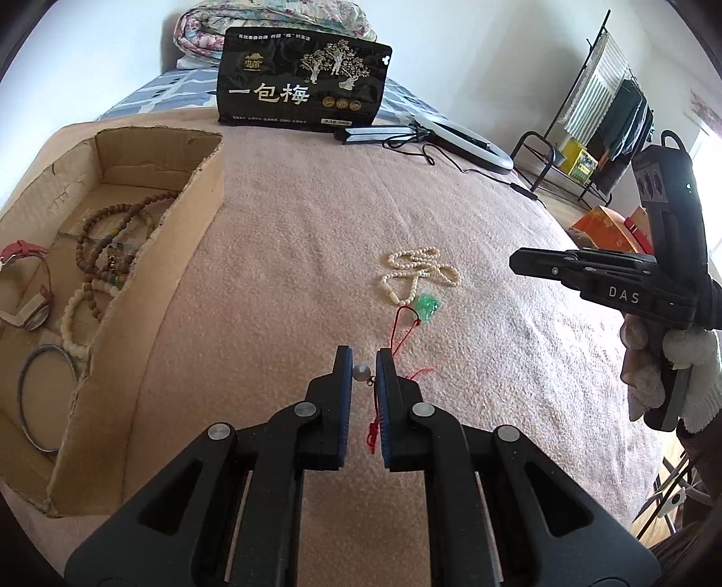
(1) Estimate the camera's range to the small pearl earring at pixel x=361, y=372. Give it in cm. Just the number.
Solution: 14.5
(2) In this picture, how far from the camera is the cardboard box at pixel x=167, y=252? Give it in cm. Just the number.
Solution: 12.3
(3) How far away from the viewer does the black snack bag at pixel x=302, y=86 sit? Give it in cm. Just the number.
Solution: 30.3
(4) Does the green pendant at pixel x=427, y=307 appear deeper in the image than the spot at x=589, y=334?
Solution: nope
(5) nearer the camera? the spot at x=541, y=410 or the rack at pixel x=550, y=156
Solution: spot at x=541, y=410
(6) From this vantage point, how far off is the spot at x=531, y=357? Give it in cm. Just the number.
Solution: 20.5
